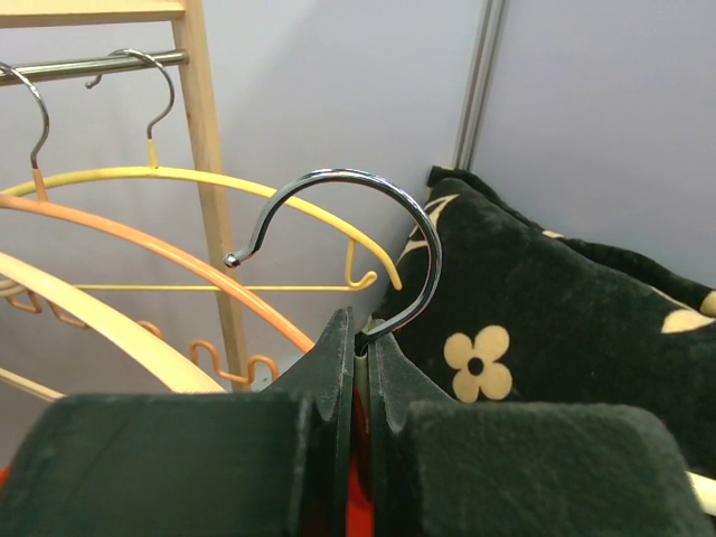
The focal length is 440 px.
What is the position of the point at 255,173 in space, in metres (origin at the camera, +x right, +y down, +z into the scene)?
(-0.148, -0.134, 0.591)

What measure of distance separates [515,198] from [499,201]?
0.028 m

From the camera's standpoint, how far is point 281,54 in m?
0.535

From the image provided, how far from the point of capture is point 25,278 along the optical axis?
0.740 ft

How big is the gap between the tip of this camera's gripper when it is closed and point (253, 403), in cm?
11.6

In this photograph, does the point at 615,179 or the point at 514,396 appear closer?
the point at 514,396

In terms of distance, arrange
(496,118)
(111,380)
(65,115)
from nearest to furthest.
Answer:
(65,115), (111,380), (496,118)

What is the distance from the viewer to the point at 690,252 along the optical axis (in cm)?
58.3

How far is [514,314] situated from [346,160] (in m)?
0.337

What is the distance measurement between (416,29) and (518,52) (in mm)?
177

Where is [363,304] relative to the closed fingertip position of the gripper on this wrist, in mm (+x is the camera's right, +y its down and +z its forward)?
(-3, 46, 730)

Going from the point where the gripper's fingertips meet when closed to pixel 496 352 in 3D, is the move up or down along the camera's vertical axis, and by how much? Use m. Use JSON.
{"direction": "down", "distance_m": 0.086}

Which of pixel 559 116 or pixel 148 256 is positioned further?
pixel 559 116

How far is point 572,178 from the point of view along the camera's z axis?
0.681 meters

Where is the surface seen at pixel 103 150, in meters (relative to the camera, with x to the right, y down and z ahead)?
(-0.281, -0.131, 0.464)

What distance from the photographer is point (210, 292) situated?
0.638 meters

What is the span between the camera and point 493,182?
31.32 inches

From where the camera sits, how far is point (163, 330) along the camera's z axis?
620 millimetres

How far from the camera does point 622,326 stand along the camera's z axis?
19.81 inches

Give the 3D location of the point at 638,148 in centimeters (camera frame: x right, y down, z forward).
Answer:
(37.8, -17.2, 59.7)

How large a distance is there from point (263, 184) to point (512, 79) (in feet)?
1.447

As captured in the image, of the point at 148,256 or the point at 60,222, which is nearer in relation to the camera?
the point at 60,222

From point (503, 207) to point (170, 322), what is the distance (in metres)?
0.572

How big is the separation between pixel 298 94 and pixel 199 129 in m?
0.267

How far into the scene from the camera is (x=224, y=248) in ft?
1.320

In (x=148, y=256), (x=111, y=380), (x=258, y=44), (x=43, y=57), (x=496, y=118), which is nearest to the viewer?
(x=43, y=57)

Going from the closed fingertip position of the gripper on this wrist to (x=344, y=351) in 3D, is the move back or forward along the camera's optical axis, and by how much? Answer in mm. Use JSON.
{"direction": "back", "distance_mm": 44}
